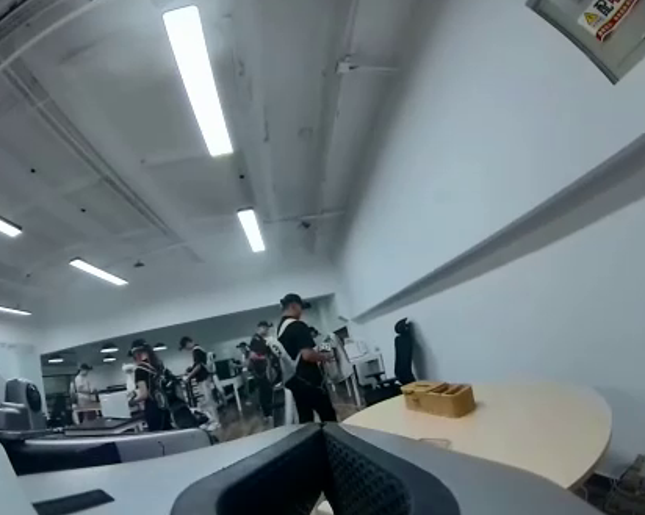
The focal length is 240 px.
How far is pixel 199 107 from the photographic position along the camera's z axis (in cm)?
145.8

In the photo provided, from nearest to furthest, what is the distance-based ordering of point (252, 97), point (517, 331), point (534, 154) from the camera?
1. point (534, 154)
2. point (517, 331)
3. point (252, 97)

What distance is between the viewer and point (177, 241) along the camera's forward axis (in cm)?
378.7

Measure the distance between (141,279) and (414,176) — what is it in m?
4.97

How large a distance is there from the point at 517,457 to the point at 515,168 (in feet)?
3.97

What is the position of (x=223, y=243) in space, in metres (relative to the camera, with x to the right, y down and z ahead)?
(-1.793, -0.290, 4.178)

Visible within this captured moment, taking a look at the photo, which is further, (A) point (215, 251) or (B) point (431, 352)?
(A) point (215, 251)

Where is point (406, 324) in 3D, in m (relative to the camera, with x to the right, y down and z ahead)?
(0.908, 0.709, 2.385)

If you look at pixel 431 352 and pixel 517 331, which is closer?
pixel 517 331

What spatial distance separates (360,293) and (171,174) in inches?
116.99

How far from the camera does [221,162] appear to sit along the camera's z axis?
2664mm

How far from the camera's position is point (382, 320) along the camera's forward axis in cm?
314.9

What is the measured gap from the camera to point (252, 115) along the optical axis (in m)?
2.11

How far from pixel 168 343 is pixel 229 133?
4533mm

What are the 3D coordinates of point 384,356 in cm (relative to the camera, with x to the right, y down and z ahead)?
(92.0, 144.1, 321.3)

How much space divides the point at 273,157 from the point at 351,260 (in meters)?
1.84

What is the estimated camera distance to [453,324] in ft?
5.65

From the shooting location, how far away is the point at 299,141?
8.499 feet

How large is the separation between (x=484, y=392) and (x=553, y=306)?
2.057 feet

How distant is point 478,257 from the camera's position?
1.44 m

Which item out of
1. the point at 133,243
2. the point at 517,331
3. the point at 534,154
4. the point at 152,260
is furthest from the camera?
the point at 152,260

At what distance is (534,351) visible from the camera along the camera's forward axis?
98.9 centimetres

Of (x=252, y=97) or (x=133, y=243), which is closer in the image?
(x=252, y=97)
